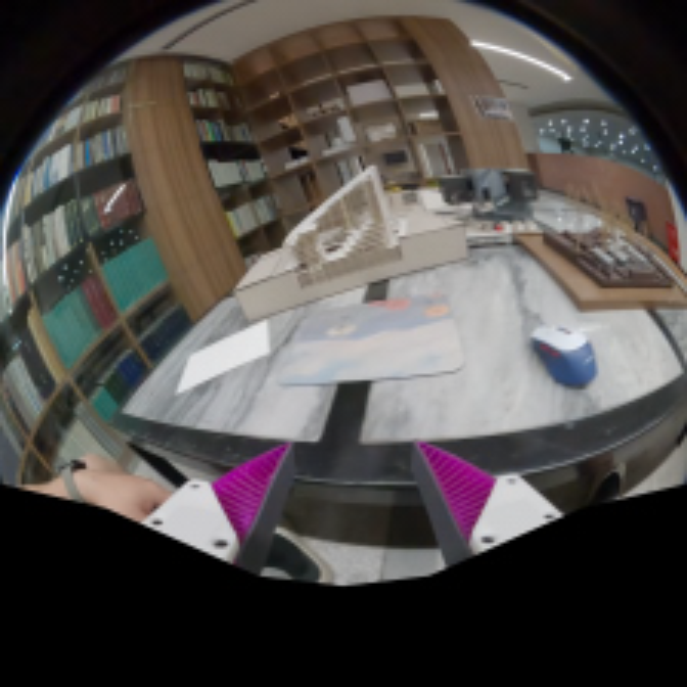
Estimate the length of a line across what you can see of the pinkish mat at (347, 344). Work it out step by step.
Real span ≈ 26.5 cm
Endpoints: (286, 351), (454, 332)
Span in the image = √((454 − 286)² + (351 − 332)²) = 169 px
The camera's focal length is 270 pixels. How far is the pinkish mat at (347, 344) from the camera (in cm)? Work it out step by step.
Depth = focal length × real span ÷ span in the image = 270 × 26.5 ÷ 169 = 42.3 cm
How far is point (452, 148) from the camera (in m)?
2.475
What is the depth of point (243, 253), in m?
2.407
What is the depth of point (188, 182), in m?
1.446
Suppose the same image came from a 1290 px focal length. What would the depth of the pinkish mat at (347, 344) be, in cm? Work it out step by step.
Depth = focal length × real span ÷ span in the image = 1290 × 26.5 ÷ 169 = 202.3 cm
